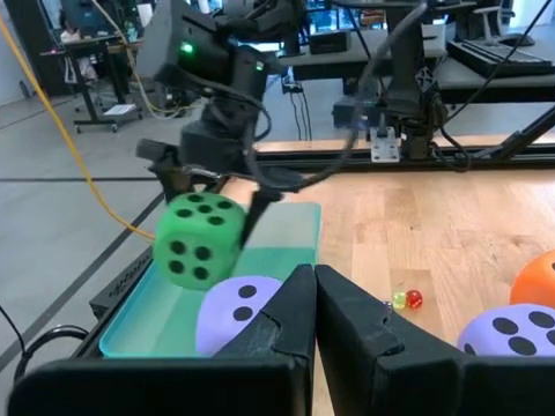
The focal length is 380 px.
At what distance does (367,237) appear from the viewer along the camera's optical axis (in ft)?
1.744

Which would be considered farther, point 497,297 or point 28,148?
point 28,148

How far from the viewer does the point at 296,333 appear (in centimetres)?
6.6

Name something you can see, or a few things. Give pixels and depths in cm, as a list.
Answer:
- green die (200,238): 36.8 cm

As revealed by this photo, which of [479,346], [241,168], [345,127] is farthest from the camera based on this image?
[345,127]

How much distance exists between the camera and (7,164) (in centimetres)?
369.7

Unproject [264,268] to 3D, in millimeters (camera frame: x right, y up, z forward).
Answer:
(-18, -80, 494)

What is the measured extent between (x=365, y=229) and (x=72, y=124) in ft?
16.402

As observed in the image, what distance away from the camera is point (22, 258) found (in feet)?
7.246

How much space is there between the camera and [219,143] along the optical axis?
345 millimetres

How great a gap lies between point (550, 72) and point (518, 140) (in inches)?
16.40

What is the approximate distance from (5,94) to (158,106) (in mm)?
2880

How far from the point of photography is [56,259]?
2.158m

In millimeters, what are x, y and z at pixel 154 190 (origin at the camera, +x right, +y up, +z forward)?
(-929, 135, 2826)

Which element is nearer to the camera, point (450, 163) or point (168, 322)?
point (168, 322)

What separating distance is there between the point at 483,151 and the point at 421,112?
5.38 inches

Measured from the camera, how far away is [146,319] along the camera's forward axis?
405 mm

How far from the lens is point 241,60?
1.247 feet
